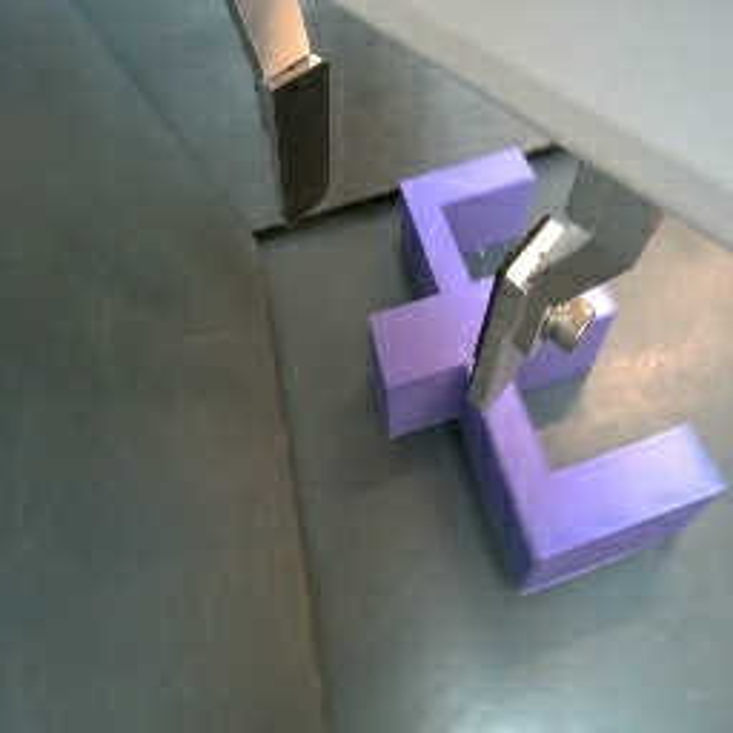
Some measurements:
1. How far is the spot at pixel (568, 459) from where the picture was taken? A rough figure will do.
~0.19 meters
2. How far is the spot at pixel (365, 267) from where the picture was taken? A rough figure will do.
~0.25 meters
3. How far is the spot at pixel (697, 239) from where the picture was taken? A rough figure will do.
~0.24 meters
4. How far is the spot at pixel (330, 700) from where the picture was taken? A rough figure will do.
~0.16 meters
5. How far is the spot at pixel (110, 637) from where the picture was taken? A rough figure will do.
~0.11 meters
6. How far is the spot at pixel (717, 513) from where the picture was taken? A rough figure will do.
~0.18 meters
